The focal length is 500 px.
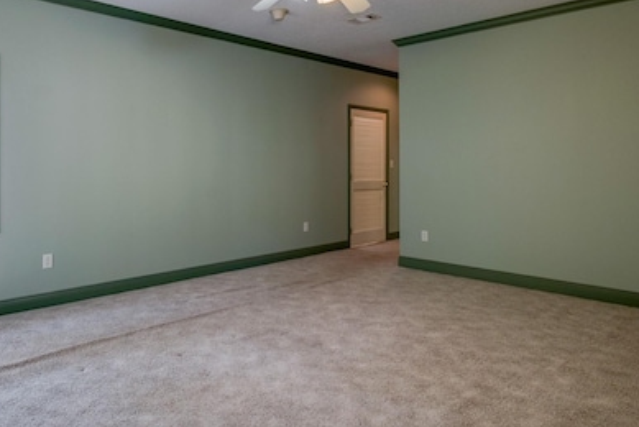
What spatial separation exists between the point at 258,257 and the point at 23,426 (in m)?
3.69

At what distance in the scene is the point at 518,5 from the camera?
4636mm

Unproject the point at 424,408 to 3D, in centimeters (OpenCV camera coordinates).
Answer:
(51, 95, 264)

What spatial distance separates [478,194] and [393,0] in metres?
2.25

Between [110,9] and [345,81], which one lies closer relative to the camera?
[110,9]

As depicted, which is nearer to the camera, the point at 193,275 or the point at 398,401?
the point at 398,401

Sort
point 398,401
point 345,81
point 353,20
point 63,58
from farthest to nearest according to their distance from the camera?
point 345,81 > point 353,20 > point 63,58 > point 398,401

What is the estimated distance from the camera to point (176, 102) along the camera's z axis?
4.91 m

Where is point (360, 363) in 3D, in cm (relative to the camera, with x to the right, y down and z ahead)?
(23, 90, 317)

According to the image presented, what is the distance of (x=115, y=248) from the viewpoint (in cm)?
456

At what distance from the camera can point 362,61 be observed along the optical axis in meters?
6.93

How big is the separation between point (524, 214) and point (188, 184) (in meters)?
3.40

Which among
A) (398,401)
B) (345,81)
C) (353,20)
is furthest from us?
(345,81)

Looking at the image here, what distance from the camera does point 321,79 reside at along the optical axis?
6.52m

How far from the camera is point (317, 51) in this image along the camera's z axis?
6267 millimetres

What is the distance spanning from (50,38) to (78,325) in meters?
2.38

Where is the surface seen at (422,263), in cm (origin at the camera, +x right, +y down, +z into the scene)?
(115, 54, 588)

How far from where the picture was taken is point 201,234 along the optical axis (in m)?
5.27

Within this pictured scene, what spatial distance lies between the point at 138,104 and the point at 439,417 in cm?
369

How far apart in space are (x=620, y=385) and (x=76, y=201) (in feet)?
13.5

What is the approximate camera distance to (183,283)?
5028 millimetres

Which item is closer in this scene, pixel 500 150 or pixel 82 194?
pixel 82 194

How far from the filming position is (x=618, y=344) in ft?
12.0
